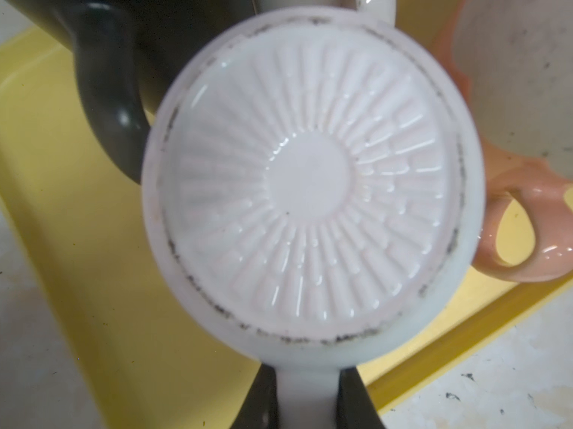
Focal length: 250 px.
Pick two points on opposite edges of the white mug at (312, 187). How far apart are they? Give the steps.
Physical span ≈ 8.4 cm
Opposite edges: (212, 41), (414, 335)
Span in pixels = √((414 − 212)² + (335 − 41)²) = 357 px
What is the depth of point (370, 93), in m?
0.063
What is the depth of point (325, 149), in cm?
6.6
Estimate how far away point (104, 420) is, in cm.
13.0
